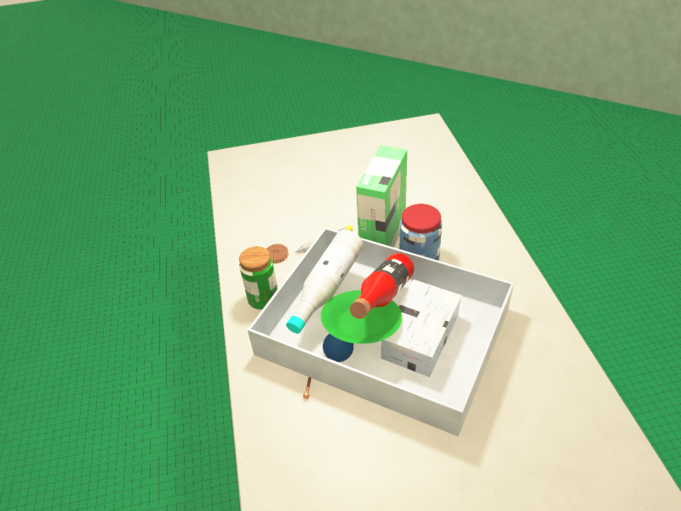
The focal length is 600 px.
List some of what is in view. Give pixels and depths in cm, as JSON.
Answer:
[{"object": "ball", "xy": [337, 348], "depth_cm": 106.6}, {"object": "jar", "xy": [421, 231], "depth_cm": 116.9}, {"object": "box", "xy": [382, 196], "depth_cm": 114.7}]

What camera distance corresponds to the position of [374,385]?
1.00 meters

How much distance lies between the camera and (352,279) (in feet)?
4.10

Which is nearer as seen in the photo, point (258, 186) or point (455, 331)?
point (455, 331)

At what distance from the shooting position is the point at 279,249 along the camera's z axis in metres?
1.31

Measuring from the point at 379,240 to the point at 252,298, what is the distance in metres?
0.28

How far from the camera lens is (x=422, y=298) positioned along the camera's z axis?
3.676 feet

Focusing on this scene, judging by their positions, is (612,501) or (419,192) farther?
(419,192)

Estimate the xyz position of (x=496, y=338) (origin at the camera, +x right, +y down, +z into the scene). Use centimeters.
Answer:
(29.1, 15.5, 112.0)

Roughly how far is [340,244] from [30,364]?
1.61m

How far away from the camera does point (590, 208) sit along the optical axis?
2664mm

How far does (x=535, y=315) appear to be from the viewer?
1160 mm

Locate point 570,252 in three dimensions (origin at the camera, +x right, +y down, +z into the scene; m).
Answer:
(0.948, -0.012, 2.474)

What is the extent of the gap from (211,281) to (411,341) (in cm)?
156.2

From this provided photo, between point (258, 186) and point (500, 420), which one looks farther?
point (258, 186)

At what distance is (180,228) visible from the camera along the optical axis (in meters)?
2.72

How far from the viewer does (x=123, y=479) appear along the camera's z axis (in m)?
1.87

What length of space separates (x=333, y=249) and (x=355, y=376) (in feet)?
0.85
